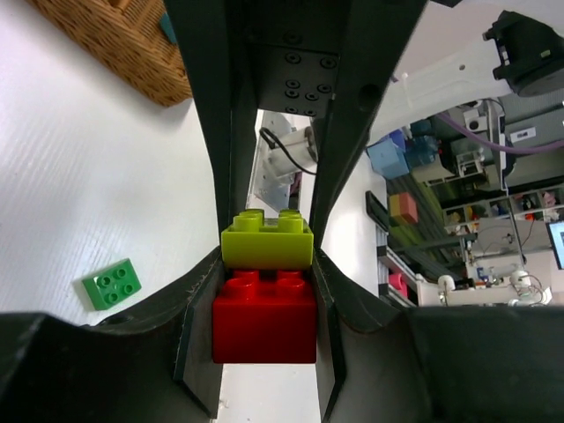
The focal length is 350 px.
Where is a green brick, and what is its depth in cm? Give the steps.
Location: (112, 285)
Edges: (104, 268), (120, 301)
Apparent span = √((120 - 104)² + (301 - 268)²) = 37 px
Actual span ≈ 3.3 cm
Distance = focal length × actual span / apparent span = 350 × 3.3 / 37 = 31.2 cm
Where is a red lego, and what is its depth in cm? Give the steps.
Location: (265, 319)
Edges: (213, 317), (315, 317)
Apparent span = 315 - 213 = 102 px
Actual span ≈ 3.1 cm
Distance = focal length × actual span / apparent span = 350 × 3.1 / 102 = 10.6 cm
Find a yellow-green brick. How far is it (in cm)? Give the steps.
Location: (273, 244)
Edges: (221, 239), (312, 239)
Apparent span = 312 - 221 = 91 px
Actual span ≈ 3.2 cm
Distance = focal length × actual span / apparent span = 350 × 3.2 / 91 = 12.3 cm
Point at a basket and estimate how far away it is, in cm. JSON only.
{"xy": [120, 31], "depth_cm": 32.6}
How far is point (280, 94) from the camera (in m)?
0.171
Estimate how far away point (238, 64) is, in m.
0.129
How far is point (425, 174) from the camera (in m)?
4.747
